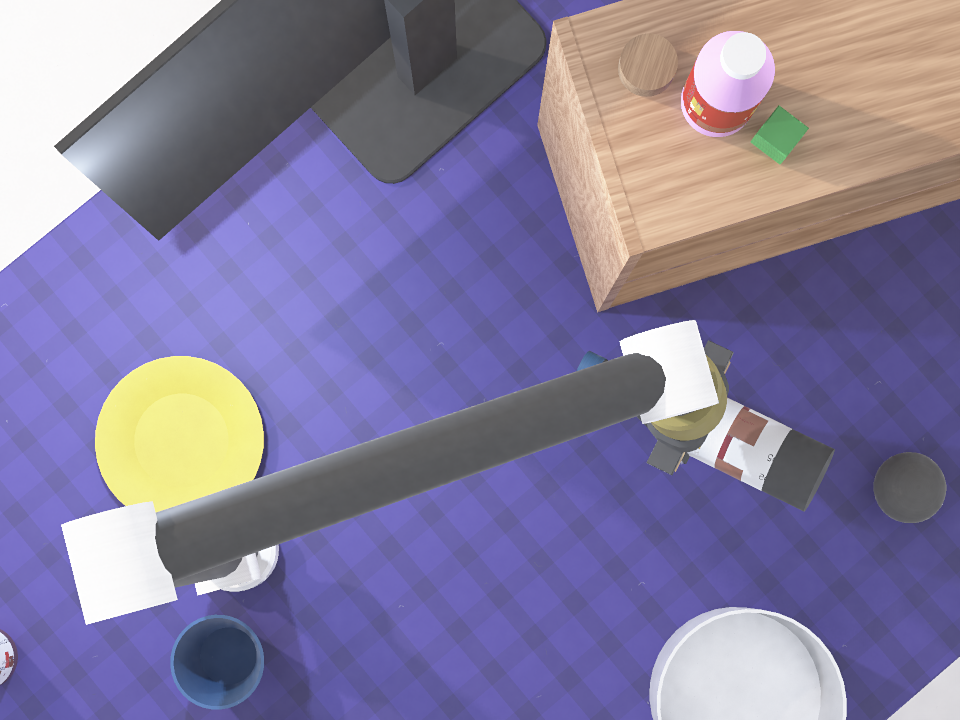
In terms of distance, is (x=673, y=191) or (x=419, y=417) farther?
(x=419, y=417)

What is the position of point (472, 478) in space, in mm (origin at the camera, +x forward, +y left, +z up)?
(1708, 7, -113)

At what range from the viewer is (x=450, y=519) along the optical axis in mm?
1705

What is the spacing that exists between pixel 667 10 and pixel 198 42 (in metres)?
0.374

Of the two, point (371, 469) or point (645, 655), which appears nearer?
point (371, 469)

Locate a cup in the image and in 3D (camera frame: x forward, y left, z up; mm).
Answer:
(217, 662), at (1688, 248, -286)

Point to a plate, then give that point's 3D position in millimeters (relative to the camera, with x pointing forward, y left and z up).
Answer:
(177, 433), at (1708, 289, -70)

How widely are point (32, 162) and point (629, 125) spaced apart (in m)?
1.323

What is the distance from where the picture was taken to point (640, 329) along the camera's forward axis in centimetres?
172.2

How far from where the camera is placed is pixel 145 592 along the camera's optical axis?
3.557ft

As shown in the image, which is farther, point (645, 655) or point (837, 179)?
point (645, 655)

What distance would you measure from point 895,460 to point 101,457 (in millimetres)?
747

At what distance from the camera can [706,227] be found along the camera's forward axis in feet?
4.472

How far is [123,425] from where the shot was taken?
1703mm

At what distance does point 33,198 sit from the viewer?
8.080 feet

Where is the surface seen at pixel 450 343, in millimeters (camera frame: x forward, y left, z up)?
(1720, 28, 16)

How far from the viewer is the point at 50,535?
5.586ft

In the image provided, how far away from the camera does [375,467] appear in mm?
1175

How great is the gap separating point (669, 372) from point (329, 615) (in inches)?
21.52
